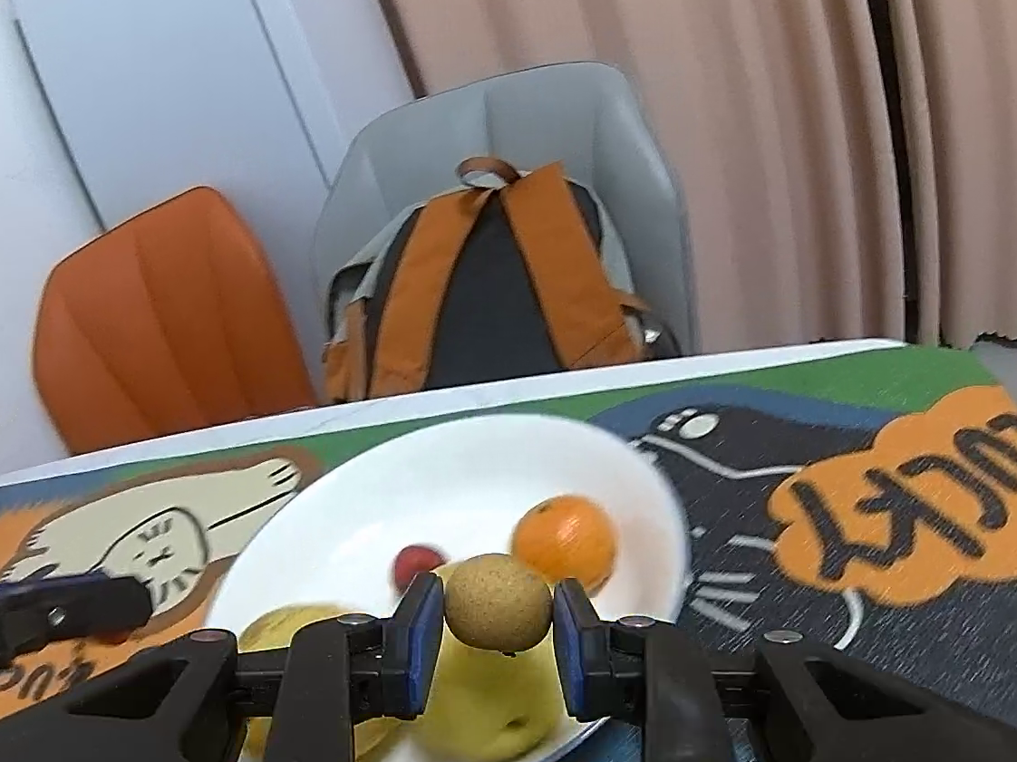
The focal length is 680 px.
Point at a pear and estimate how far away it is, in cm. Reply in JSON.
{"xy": [492, 700], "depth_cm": 19.4}
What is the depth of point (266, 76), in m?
0.921
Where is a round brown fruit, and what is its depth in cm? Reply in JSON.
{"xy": [498, 601], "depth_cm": 13.4}
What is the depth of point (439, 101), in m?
0.800
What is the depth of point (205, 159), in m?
1.011
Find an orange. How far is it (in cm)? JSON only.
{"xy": [566, 542], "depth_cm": 25.9}
